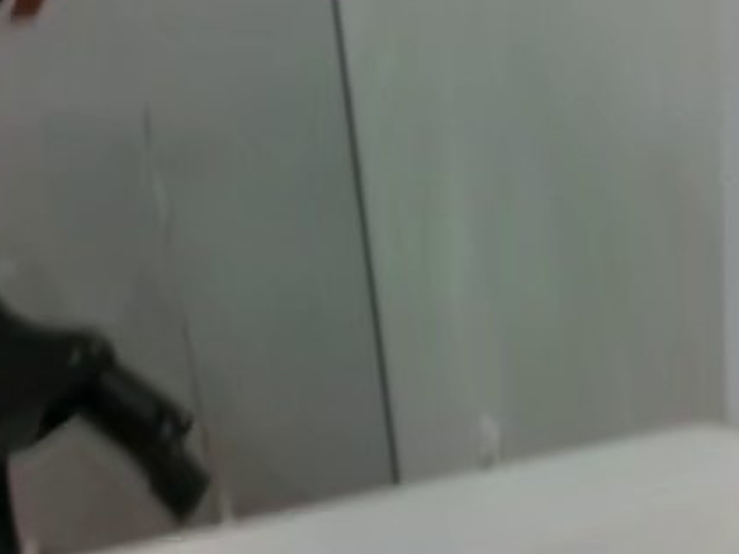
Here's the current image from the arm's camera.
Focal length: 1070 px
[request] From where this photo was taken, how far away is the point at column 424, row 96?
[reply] 151.7 cm
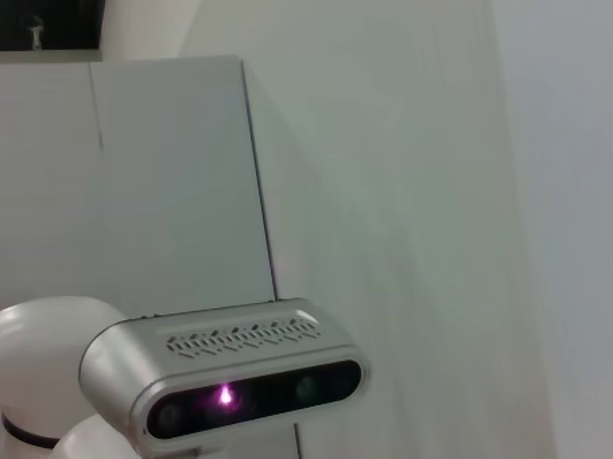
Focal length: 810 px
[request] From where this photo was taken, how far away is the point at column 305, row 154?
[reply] 154.5 cm
